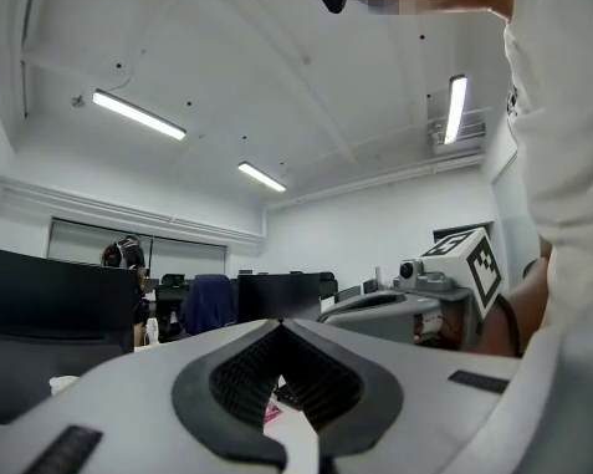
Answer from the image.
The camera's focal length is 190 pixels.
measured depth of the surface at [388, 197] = 137.3 inches
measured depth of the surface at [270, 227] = 188.3 inches
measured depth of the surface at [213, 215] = 147.4 inches
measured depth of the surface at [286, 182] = 176.1 inches
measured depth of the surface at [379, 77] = 76.9 inches
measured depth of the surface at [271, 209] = 191.8 inches
